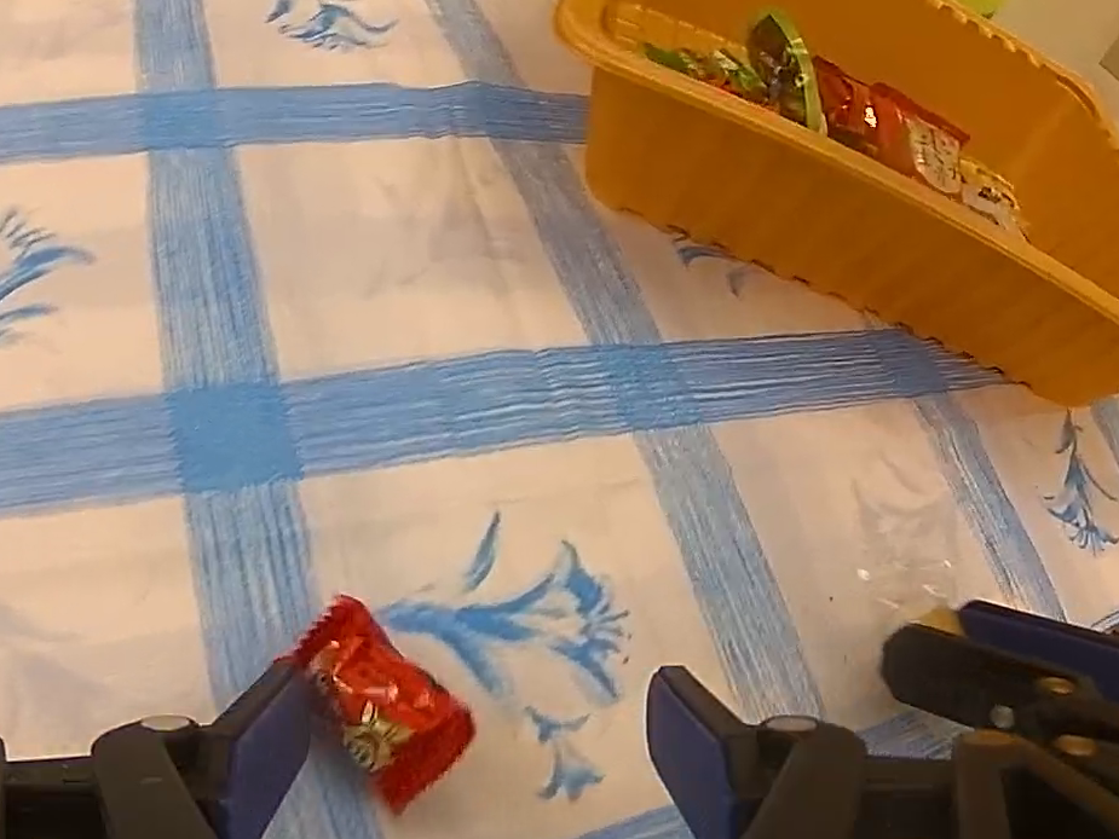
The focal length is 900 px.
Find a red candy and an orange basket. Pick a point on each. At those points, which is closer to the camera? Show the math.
Red candy: at (401, 721), depth ≈ 15.8 cm
Orange basket: at (1094, 306), depth ≈ 23.0 cm
Comparison: 15.8 < 23.0
Closer to the camera: red candy
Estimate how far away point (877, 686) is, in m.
0.212
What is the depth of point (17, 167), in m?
0.228
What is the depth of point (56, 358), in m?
0.200
